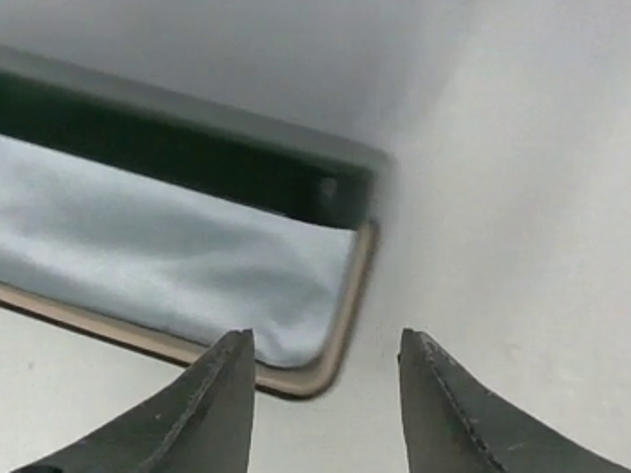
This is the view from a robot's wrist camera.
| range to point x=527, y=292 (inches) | 8.5 |
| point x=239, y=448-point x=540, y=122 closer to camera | point x=239, y=448 |
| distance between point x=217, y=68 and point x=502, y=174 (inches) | 3.8 |
